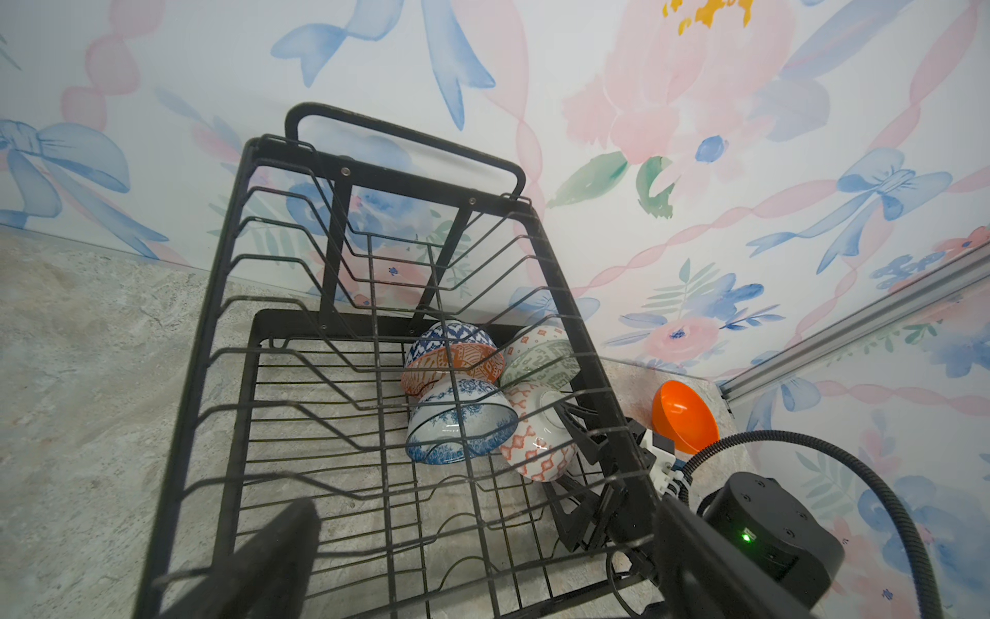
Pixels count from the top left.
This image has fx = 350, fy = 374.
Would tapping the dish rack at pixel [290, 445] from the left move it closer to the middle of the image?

yes

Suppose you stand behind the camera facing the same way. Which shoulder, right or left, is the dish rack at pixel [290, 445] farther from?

right

